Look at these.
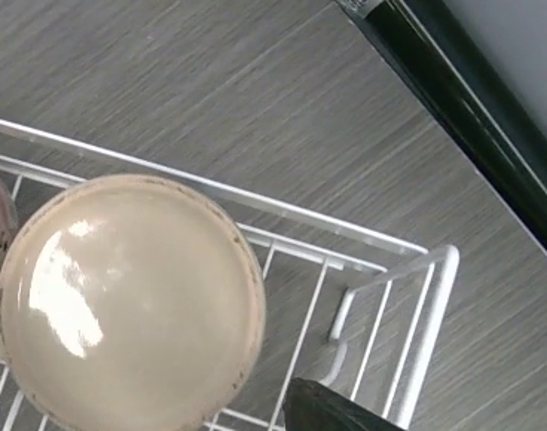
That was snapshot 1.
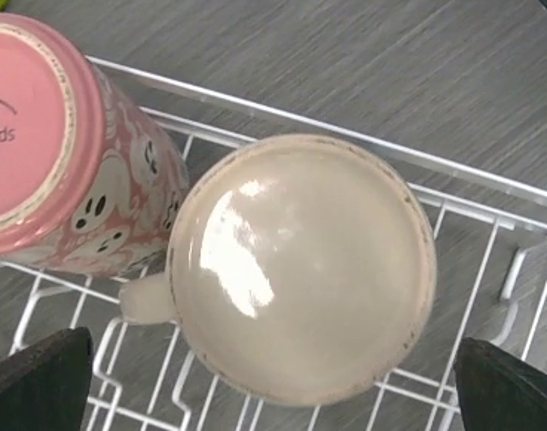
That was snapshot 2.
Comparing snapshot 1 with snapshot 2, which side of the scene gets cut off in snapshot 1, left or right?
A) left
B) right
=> A)
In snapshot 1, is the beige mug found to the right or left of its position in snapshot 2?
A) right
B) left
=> B)
